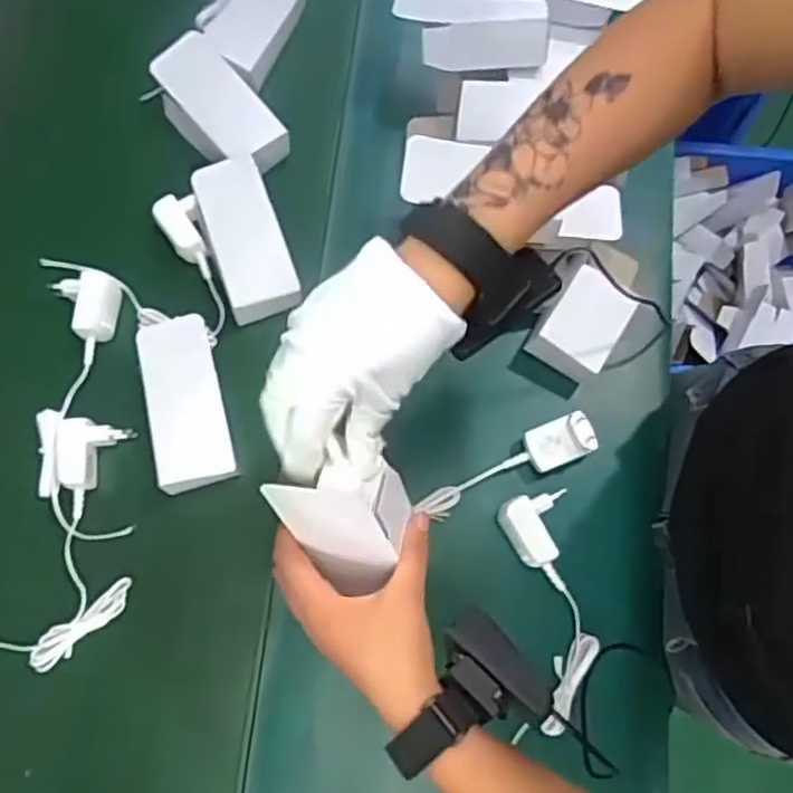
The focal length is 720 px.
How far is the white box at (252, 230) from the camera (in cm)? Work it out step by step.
Edges: (216, 163), (273, 315)
Physical size ≈ 15.2 cm
Apparent size = √((273 − 216)² + (315 − 163)²) = 162 px
Distance from the camera = focal length × physical size / apparent size = 720 × 15.2 / 162 = 67.6 cm
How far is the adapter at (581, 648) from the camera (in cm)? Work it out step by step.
Edges: (515, 496), (564, 731)
Physical size ≈ 20.5 cm
Apparent size = √((564 − 515)² + (731 − 496)²) = 240 px
Distance from the camera = focal length × physical size / apparent size = 720 × 20.5 / 240 = 61.5 cm
